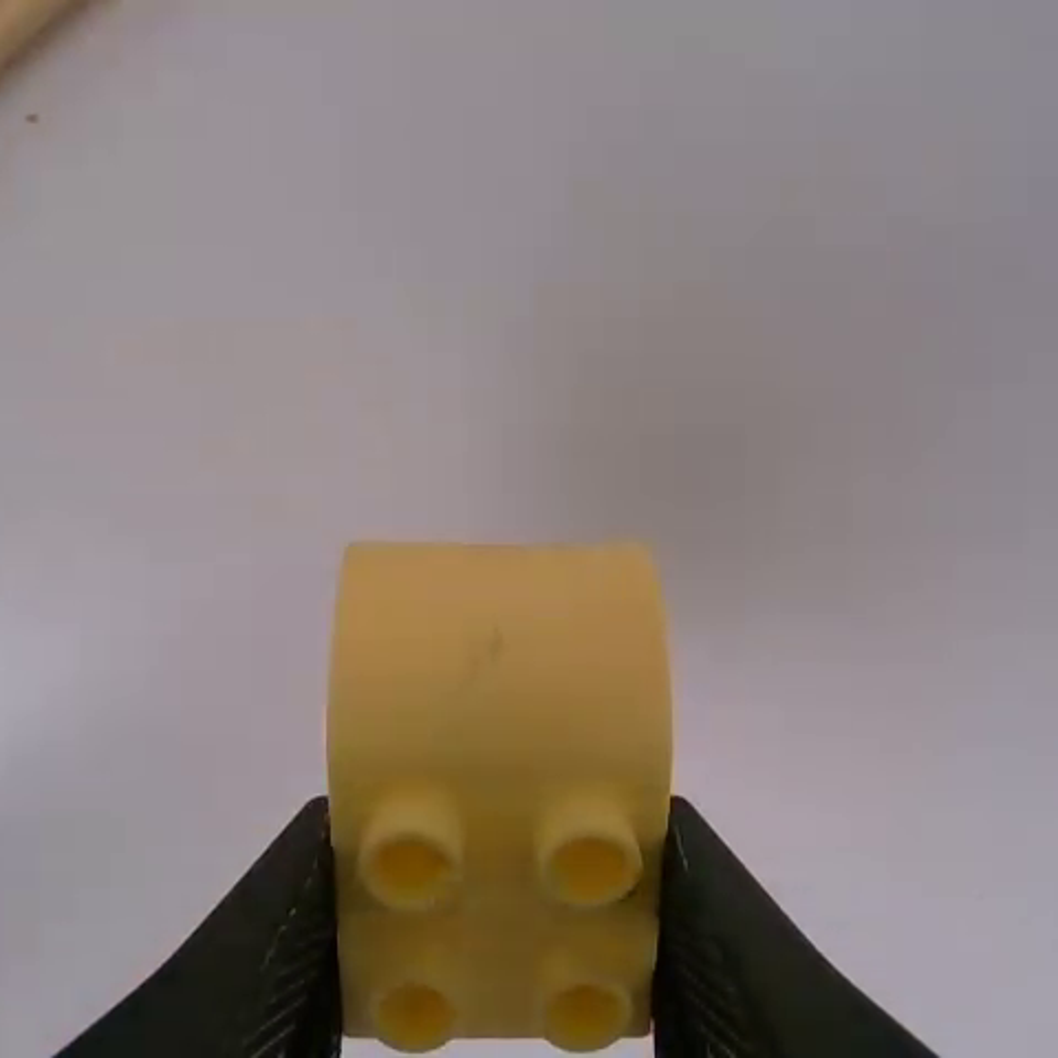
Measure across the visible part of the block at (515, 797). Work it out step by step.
True span ≈ 3.2 cm
Endpoints: (331, 797), (666, 797)
Span in pixels = 666 - 331 = 335 px
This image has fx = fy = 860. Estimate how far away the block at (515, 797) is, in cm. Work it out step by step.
Distance from the camera = focal length × true span / span in pixels = 860 × 3.2 / 335 = 8.2 cm
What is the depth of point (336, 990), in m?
0.086
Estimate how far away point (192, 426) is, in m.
0.179
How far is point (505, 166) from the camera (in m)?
0.162
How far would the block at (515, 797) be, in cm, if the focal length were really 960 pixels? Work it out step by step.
Distance from the camera = focal length × true span / span in pixels = 960 × 3.2 / 335 = 9.2 cm
